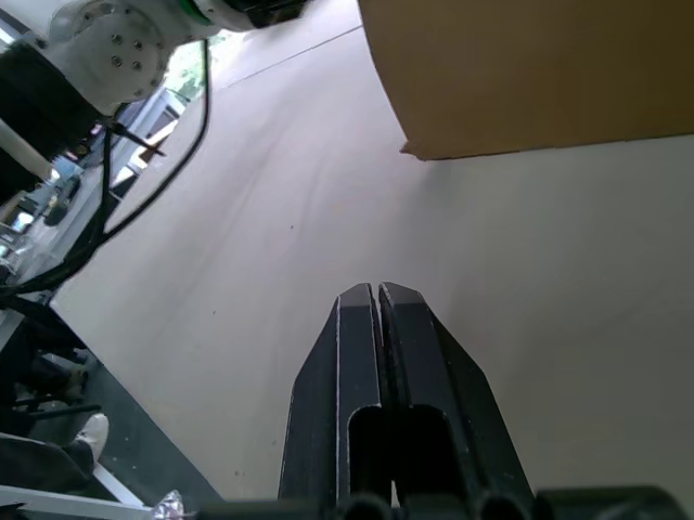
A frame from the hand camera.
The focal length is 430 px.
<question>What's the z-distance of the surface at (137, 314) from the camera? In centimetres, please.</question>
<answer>34.9 cm.</answer>
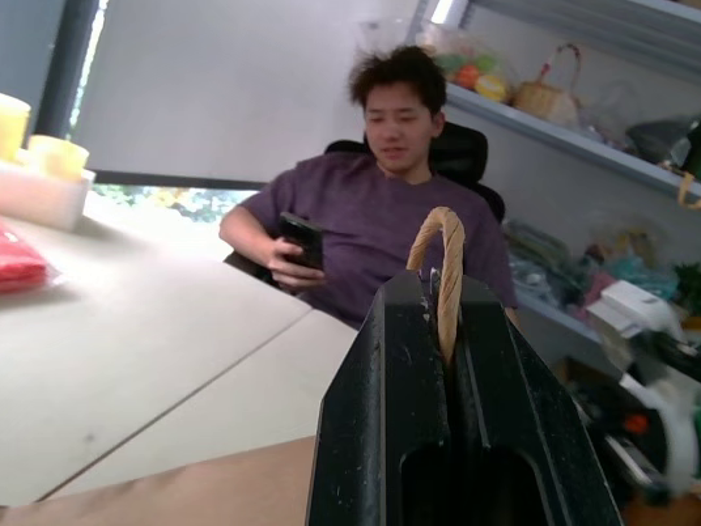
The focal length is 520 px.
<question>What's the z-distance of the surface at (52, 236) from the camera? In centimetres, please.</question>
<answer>58.5 cm.</answer>
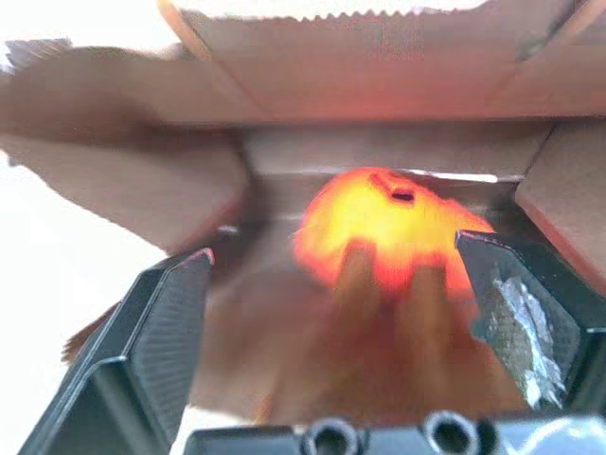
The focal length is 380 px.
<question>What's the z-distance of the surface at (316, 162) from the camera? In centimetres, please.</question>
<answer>23.4 cm.</answer>
